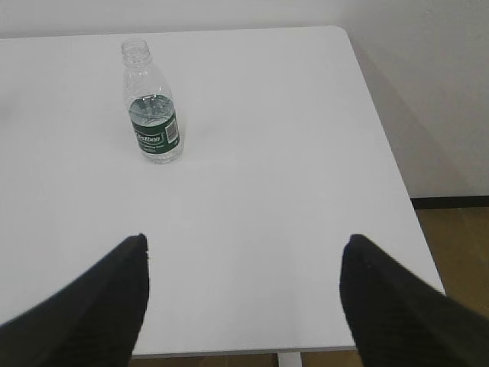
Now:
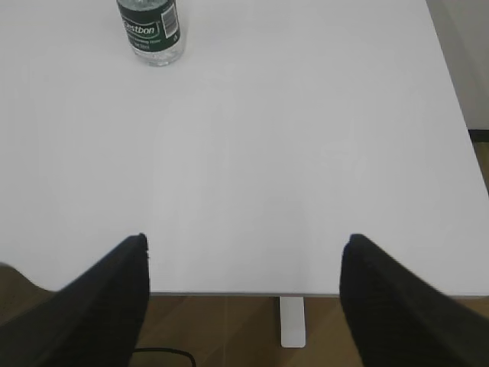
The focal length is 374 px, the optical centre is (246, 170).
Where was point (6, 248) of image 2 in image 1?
hidden
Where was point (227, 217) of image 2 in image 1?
[229, 287]
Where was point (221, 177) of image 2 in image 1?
[221, 253]
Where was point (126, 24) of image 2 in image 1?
[137, 135]
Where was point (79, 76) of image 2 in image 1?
[98, 179]
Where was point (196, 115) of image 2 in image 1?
[197, 202]
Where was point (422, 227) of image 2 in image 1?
hidden
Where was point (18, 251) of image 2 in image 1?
hidden
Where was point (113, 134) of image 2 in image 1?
[128, 224]
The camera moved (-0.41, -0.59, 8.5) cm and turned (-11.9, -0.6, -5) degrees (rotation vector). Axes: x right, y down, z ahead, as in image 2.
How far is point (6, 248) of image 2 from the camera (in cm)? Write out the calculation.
Match in image 1: hidden, so can't triangulate
Depth ≈ 36.4 cm
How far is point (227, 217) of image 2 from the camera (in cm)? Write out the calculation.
Match in image 1: (229, 287)
Lens distortion: small
With the camera's turn undone = (229, 287) rotated by (11.9, 0.6, 5) degrees = (227, 204)
Shift in y = 204 - 217 = -13 px
Pixels from centre = 204 - 170 = 34 px
Depth = (focal length · move down - pixels from centre · move ahead) / shift = (374 · (-0.59) - 34 · 8.5) / (-13) = (-220.66 - 289) / (-13) = -509.66 / (-13) = 39.2 cm
